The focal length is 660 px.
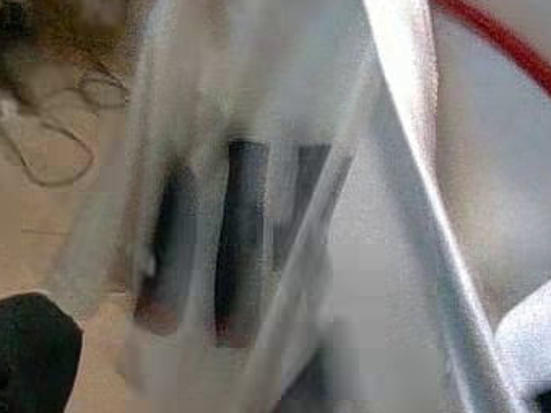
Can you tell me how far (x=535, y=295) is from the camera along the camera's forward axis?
0.094m

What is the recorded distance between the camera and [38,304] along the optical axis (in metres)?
0.096

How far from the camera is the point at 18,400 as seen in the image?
7.5 cm

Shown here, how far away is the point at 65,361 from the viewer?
9.1cm

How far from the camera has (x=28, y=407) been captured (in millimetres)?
76

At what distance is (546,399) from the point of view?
7.5 cm

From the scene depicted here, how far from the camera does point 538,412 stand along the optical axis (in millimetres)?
75

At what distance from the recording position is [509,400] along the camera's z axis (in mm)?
79
